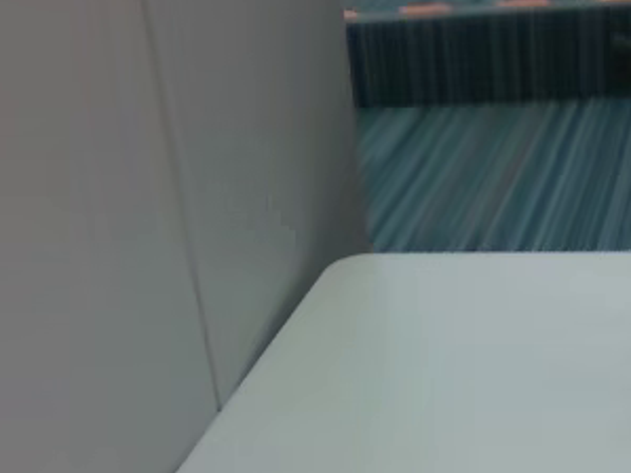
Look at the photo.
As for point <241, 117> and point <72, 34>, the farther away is point <241, 117>.
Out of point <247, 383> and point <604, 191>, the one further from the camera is point <604, 191>.
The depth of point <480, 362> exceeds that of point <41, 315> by 173 mm.
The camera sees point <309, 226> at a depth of 871 mm.
